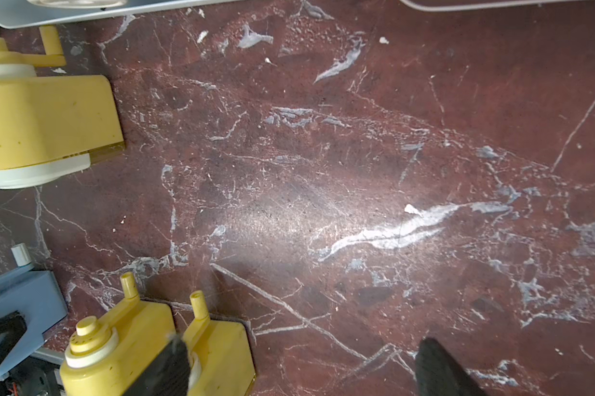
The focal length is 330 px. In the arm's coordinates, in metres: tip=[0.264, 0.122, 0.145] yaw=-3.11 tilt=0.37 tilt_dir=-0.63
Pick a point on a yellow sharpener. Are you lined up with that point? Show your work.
Yellow sharpener: at (43, 127)
Where the gripper would land: (360, 201)
Gap right in the image ≈ -0.200 m
Gap up in the image ≈ 0.046 m
Image right, in the arm's axes = (cos(yaw), sin(yaw)) = (cos(-3.11), sin(-3.11)) = (-1.000, -0.032)
Image up, in the arm's axes = (-sin(yaw), cos(yaw)) = (0.032, -1.000)
Move = gap right * image right + gap up * image up = -0.200 * (-1.000, -0.032) + 0.046 * (0.032, -1.000) = (0.201, -0.040) m
Goal = tip + move = (0.264, 0.122) + (0.201, -0.040) = (0.465, 0.082) m
Length of the move = sqrt(0.201^2 + (-0.040)^2) = 0.205 m
Lined up (within 0.02 m)? 0.205 >= 0.02, so no
